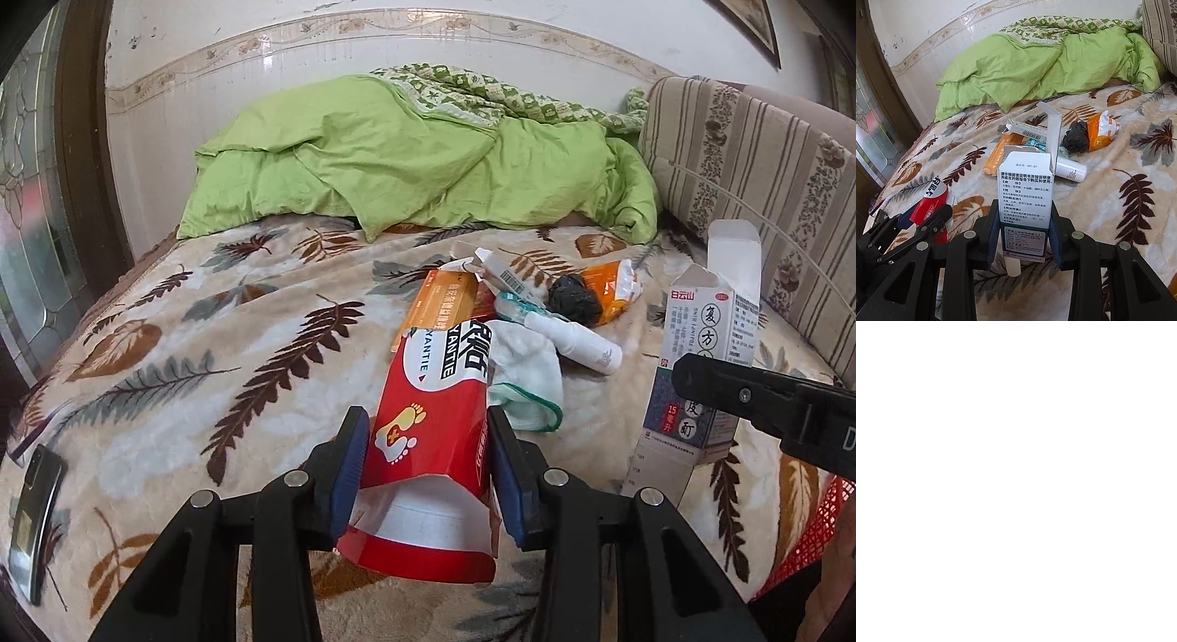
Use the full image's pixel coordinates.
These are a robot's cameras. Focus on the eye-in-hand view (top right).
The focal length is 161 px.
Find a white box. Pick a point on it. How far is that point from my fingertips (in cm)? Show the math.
Where the fingertips would meet: pixel (1023, 205), depth ≈ 12.9 cm
White box: pixel (1026, 190), depth ≈ 9.4 cm
Forward = object depth − fingertip depth = 9.4 − 12.9 = -3.5 cm
Right of the fingertips ≈ 0.2 cm
Down from the fingertips ≈ -1.9 cm
Total distance = √(forward² + right² + down²) = √((-3.5)² + 0.2² + (-1.9)²) = 4.0 cm
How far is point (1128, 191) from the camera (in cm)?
19.6
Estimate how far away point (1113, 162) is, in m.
0.247
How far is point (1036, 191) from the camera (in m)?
0.093
